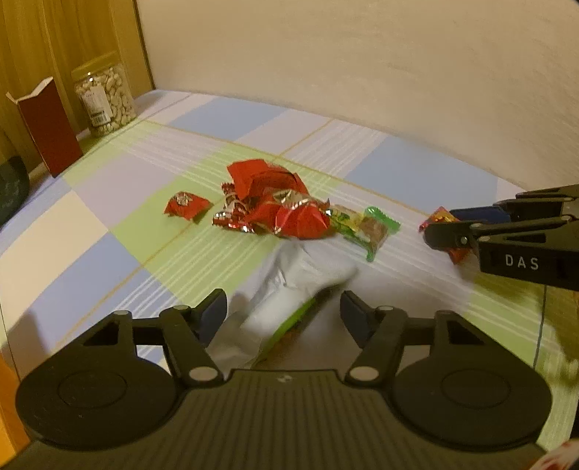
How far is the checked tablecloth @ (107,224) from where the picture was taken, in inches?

~9.4 inches

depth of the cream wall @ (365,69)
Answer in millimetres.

~279 millimetres

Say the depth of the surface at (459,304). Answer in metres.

~0.163 metres

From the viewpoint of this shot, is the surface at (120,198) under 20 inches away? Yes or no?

Yes

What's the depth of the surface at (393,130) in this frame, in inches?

~12.4 inches

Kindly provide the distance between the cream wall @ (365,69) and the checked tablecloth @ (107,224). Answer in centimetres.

~33.9 centimetres

